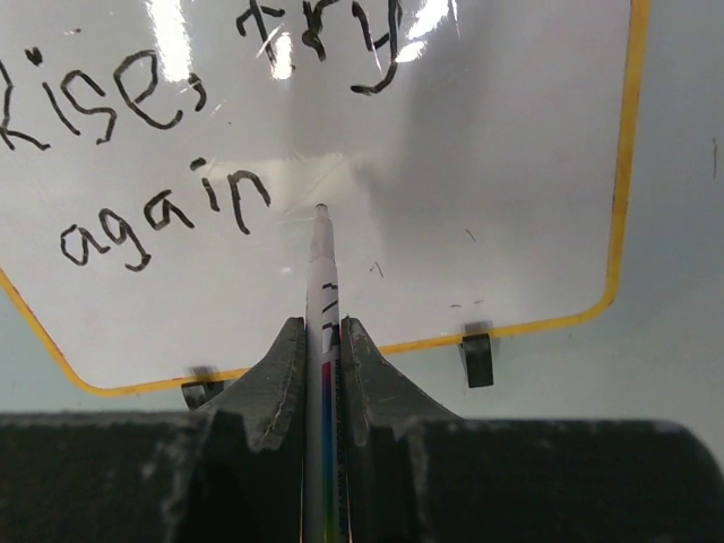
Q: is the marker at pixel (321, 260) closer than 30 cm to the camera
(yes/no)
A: Yes
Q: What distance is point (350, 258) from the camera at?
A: Approximately 23 cm
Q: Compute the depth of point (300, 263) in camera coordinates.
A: Approximately 23 cm
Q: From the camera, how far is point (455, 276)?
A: Approximately 24 cm
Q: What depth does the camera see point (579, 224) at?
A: Approximately 22 cm
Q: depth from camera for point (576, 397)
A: Approximately 27 cm
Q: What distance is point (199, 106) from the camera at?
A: Approximately 19 cm
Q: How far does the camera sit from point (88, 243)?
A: Approximately 22 cm
